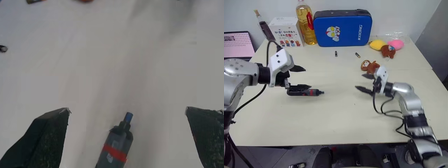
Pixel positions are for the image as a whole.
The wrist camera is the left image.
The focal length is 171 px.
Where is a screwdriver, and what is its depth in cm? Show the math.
Pixel: (112, 164)
Opposite edges: (100, 154), (124, 163)
Apparent size = √((124 − 100)² + (163 − 154)²) = 26 px
Physical size ≈ 3.2 cm
Depth = focal length × physical size ÷ apparent size = 171 × 3.2 ÷ 26 = 21.0 cm
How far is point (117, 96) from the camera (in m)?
0.272
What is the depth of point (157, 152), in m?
0.230
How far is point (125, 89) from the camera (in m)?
0.274
